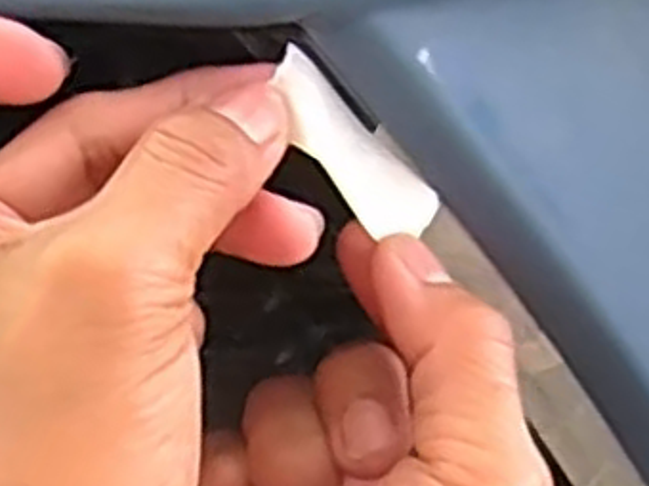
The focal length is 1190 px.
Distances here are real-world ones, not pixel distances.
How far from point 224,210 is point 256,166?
0.045 ft

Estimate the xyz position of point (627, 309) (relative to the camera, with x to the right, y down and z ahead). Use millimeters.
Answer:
(73, 16, 289)

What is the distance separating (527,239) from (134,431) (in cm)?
11.6

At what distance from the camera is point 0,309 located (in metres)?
0.193

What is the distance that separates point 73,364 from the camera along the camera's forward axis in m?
0.188

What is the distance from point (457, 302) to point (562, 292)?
0.051 metres

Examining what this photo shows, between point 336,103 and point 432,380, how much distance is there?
0.200 feet

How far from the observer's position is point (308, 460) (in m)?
0.246

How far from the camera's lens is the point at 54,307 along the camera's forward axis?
190 millimetres

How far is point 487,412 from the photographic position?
8.93 inches

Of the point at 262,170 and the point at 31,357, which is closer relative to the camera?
the point at 31,357

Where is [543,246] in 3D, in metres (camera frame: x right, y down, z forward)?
(0.050, 0.001, 0.273)

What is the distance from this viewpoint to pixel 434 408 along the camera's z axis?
0.231 m

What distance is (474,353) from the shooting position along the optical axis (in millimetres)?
232

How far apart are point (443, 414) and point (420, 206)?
2.01 inches

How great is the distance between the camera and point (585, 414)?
0.302 m

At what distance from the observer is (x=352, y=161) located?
0.818 feet

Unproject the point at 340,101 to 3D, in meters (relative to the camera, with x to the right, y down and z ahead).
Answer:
(0.003, -0.029, 0.249)
